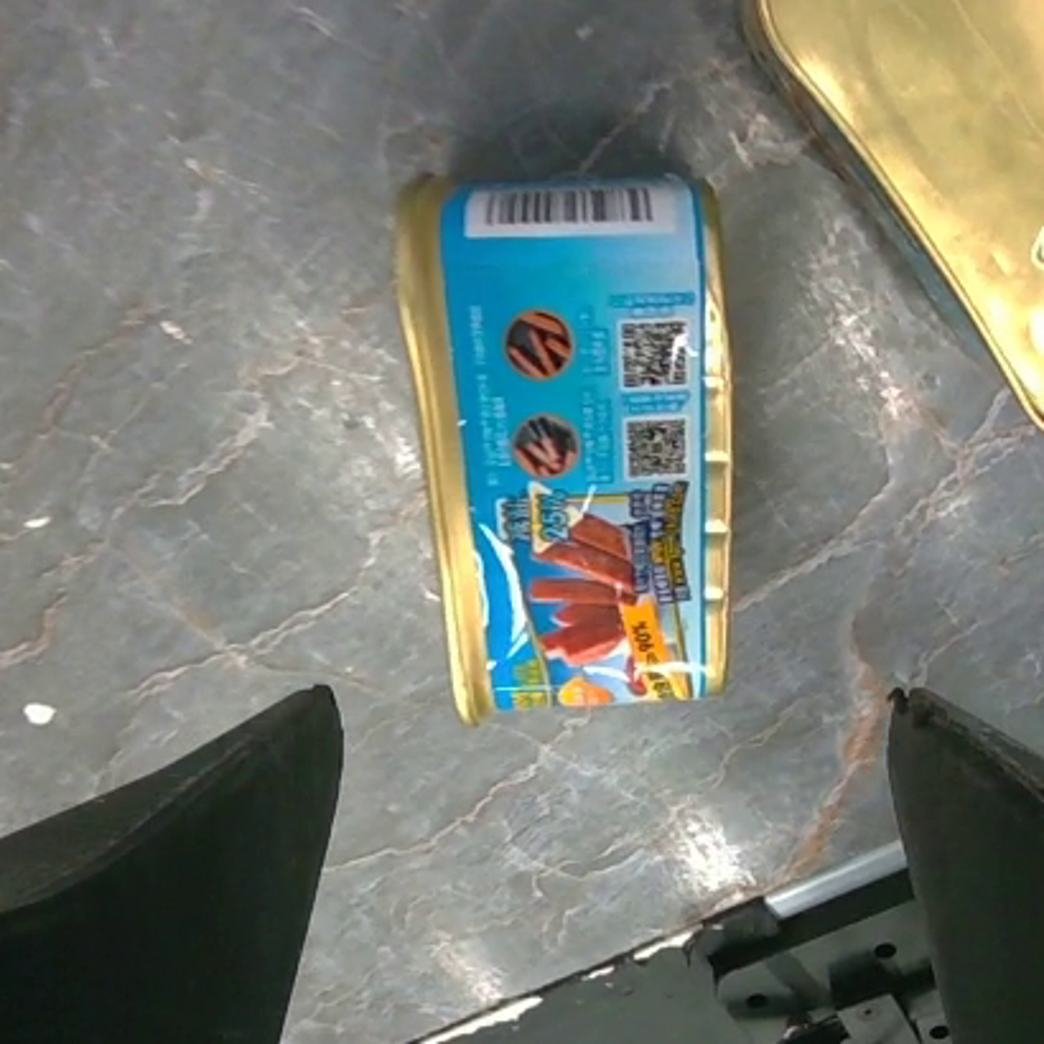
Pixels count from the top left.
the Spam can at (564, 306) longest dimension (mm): 89
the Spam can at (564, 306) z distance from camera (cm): 15
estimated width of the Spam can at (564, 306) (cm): 5
